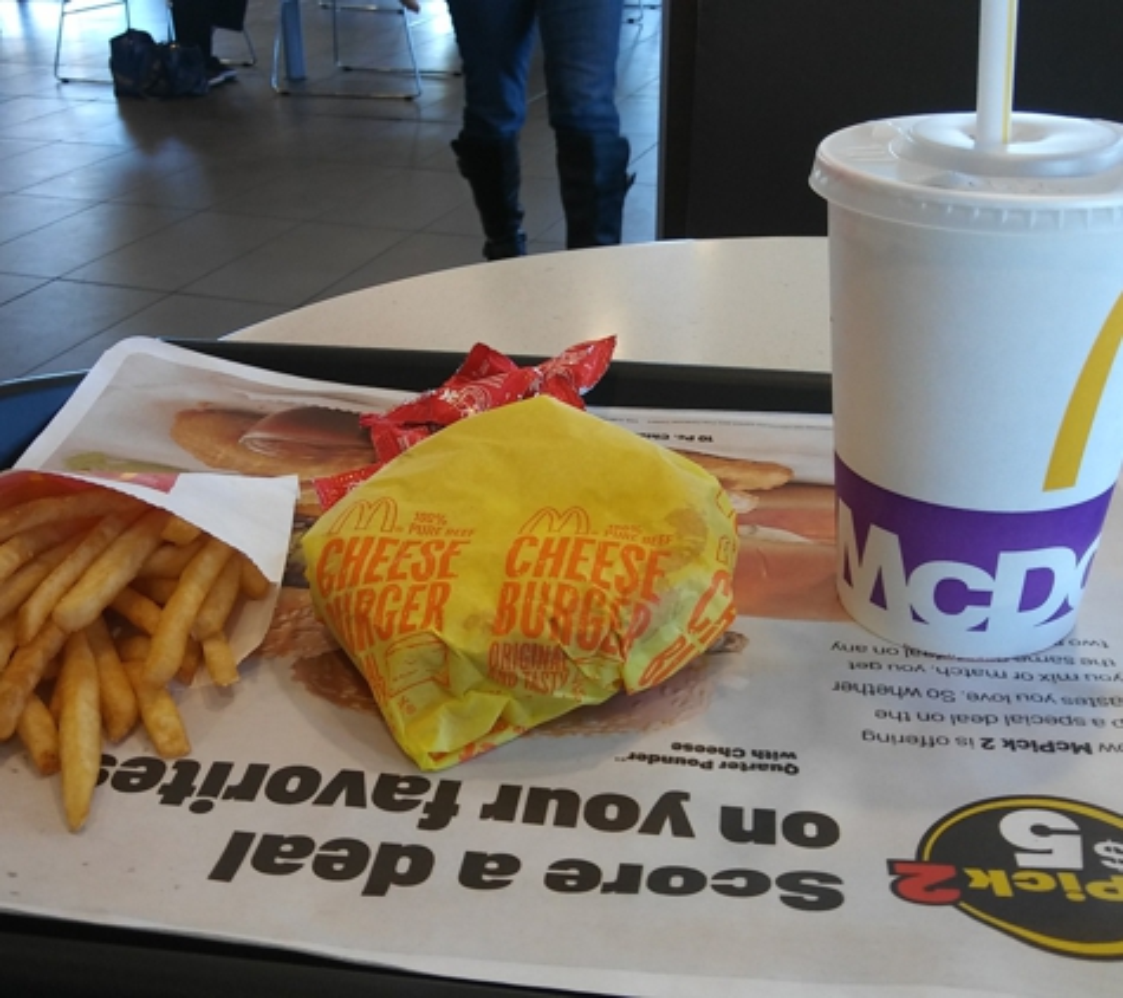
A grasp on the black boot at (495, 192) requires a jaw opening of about twelve centimetres.
